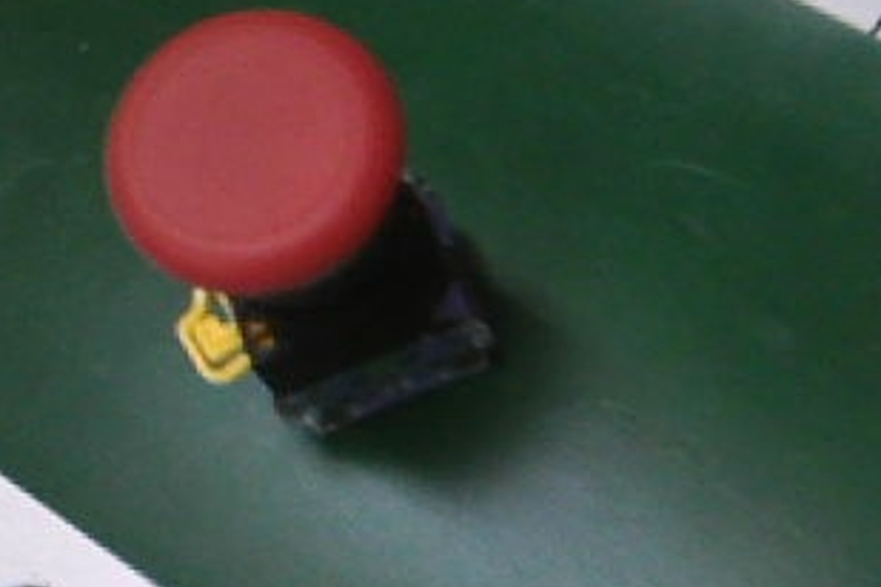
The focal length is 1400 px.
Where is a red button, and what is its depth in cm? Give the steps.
Position in the image: (258, 135)
Endpoints: (151, 257), (363, 45)
Apparent size = √((363 − 151)² + (257 − 45)²) = 300 px
Real size ≈ 3.8 cm
Distance = focal length × real size / apparent size = 1400 × 3.8 / 300 = 17.7 cm
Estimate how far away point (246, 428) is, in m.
0.24
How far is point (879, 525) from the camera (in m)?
0.22
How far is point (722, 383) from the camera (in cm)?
23.0
